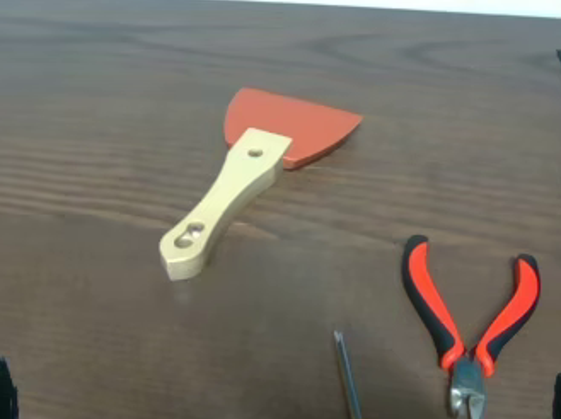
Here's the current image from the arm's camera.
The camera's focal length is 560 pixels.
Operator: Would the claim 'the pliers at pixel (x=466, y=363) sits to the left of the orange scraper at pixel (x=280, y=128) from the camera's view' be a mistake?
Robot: Yes.
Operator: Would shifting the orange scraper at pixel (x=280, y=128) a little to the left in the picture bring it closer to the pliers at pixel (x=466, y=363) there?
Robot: No.
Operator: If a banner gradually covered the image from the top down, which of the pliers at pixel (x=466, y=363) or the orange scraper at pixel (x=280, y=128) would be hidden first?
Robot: The orange scraper.
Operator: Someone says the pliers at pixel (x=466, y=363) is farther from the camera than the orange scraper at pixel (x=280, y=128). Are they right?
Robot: No.
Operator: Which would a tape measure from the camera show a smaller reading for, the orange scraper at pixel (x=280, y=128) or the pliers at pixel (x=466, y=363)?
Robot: The pliers.
